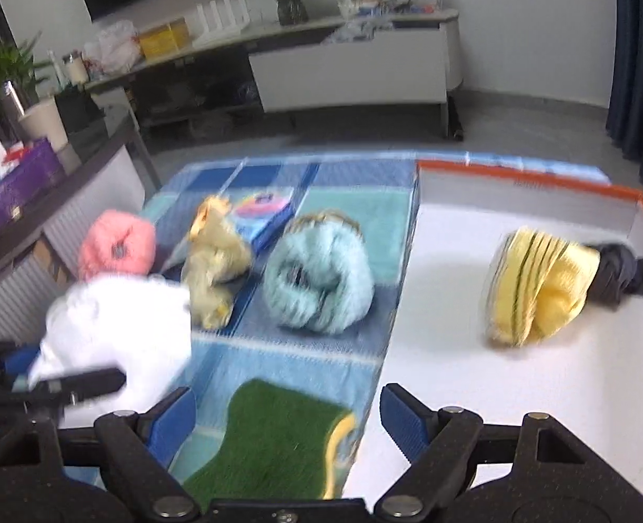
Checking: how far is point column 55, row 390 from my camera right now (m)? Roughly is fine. 0.14 m or so.
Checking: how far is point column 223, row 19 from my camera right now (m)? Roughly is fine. 1.37 m or so.
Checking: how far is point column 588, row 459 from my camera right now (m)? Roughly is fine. 0.06 m or so.
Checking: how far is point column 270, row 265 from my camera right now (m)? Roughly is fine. 0.28 m or so.
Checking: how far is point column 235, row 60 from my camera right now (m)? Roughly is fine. 1.27 m or so.
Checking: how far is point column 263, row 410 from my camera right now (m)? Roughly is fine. 0.21 m or so.
